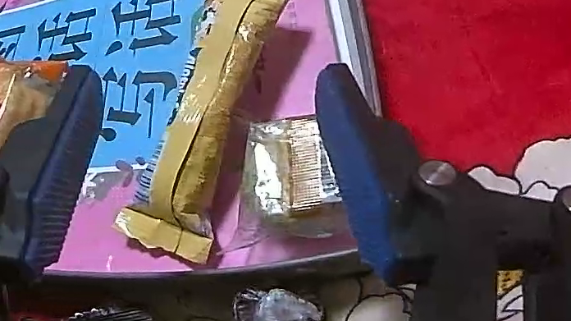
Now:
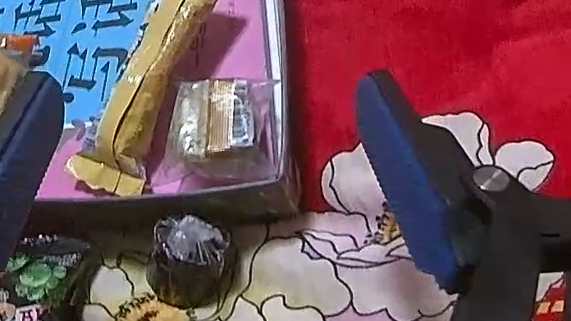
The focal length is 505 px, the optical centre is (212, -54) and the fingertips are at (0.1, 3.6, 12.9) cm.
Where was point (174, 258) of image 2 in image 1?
out of view
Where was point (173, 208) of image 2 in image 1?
[253, 279]
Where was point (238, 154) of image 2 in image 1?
[329, 211]
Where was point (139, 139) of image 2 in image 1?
[202, 191]
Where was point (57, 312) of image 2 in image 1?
out of view
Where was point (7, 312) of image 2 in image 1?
out of view
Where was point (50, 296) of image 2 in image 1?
out of view
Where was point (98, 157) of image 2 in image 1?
[154, 212]
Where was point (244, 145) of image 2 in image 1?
[336, 200]
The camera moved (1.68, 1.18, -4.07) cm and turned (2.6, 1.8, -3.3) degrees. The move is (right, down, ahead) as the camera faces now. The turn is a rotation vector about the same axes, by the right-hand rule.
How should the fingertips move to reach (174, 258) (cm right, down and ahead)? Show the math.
In image 1: out of view, so can't triangulate
Estimated depth ≈ 14.8 cm
Right of the camera ≈ -1.3 cm
Down from the camera ≈ 10.6 cm
From the fingertips = (right, down, depth) - fingertips = (-1.3, 10.6, 14.8) - (0.1, 3.6, 12.9) = (-1.4, 7.0, 1.9) cm
Is that point where the fingertips would close? no
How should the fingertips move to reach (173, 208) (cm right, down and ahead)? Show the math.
In image 1: (253, 279)
Lens distortion: too large to triangulate
Estimated depth ≈ 16.6 cm
Right of the camera ≈ -1.4 cm
Down from the camera ≈ 9.5 cm
From the fingertips = (right, down, depth) - fingertips = (-1.4, 9.5, 16.6) - (0.1, 3.6, 12.9) = (-1.5, 5.9, 3.7) cm
Is that point where the fingertips would close? no
